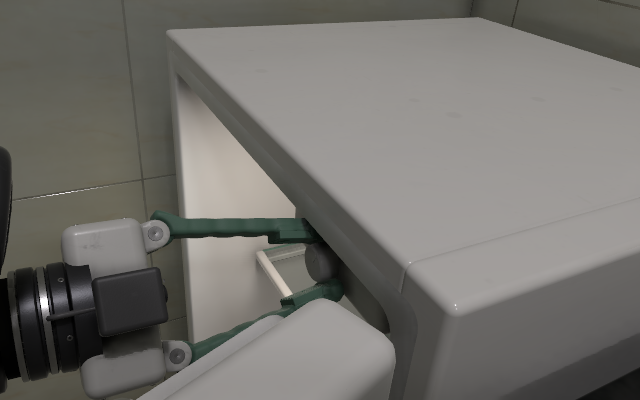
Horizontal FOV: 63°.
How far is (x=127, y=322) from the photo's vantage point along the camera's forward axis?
0.927ft

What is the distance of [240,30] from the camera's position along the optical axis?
67.1cm

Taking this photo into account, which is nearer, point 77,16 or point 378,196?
point 378,196

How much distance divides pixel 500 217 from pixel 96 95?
0.603 m

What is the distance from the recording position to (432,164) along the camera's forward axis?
37.1 cm

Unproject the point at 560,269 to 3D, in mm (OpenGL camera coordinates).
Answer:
(125, -36, -274)

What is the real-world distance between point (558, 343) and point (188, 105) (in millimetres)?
514

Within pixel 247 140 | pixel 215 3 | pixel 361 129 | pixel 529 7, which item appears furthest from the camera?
pixel 529 7

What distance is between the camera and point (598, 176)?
1.225 feet

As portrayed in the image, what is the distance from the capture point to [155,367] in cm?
30.4

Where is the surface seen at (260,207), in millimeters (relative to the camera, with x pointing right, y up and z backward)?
(-90, -11, -799)

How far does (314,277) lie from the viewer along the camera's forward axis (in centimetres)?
39.0

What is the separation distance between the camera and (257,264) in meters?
0.851

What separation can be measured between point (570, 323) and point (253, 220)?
0.207 m

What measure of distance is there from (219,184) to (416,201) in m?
0.468

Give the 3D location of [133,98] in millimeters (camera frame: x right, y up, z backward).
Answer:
(-265, 144, -750)

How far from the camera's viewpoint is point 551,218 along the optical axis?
31.8cm

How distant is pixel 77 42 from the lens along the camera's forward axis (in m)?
0.682

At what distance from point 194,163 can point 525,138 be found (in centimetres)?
44.1

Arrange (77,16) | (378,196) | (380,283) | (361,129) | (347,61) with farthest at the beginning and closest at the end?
1. (77,16)
2. (347,61)
3. (361,129)
4. (378,196)
5. (380,283)

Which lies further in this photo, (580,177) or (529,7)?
(529,7)

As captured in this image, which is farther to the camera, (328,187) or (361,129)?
(361,129)

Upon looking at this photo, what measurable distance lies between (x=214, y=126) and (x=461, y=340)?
0.517m
